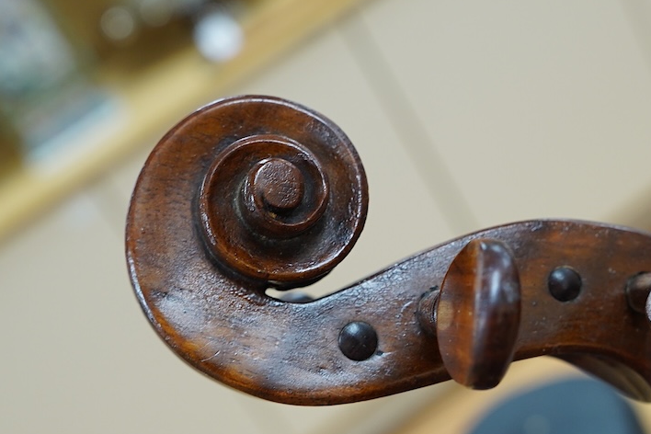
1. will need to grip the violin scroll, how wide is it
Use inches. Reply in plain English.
The violin scroll is roughly 1.5 inches across.
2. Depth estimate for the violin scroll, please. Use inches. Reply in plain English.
The camera sees the violin scroll at a depth of 10.2 inches.
